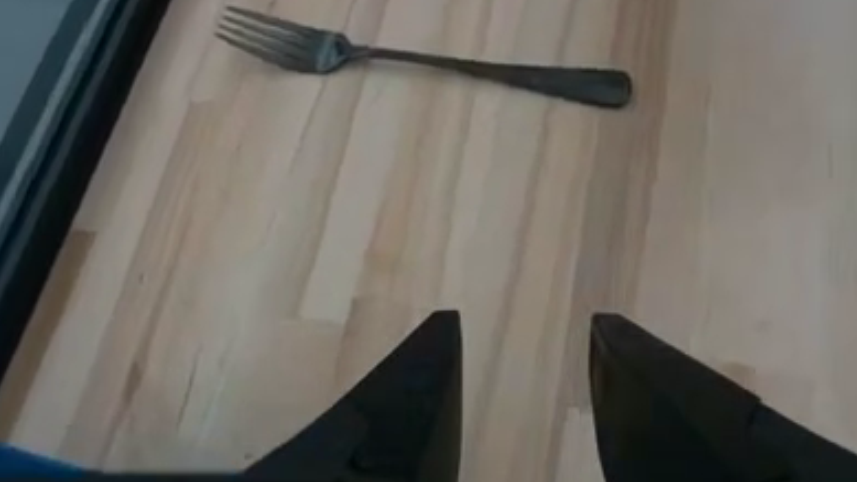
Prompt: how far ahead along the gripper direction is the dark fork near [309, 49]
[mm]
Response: Approx. 275 mm.

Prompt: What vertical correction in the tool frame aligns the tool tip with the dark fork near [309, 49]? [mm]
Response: 18 mm up.

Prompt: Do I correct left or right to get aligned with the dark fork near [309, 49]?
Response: Left.

